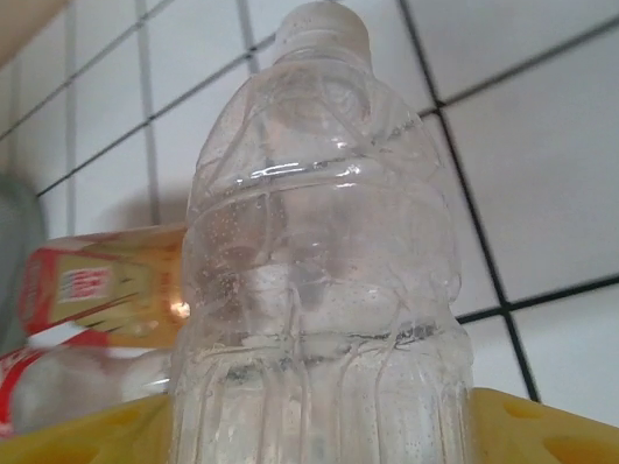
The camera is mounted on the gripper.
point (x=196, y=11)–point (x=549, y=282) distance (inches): 12.1
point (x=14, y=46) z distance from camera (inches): 19.8
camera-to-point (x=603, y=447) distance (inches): 2.7
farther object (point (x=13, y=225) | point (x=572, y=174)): point (x=13, y=225)
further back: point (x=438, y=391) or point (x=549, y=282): point (x=549, y=282)
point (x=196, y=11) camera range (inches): 13.7
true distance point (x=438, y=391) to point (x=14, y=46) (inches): 23.5
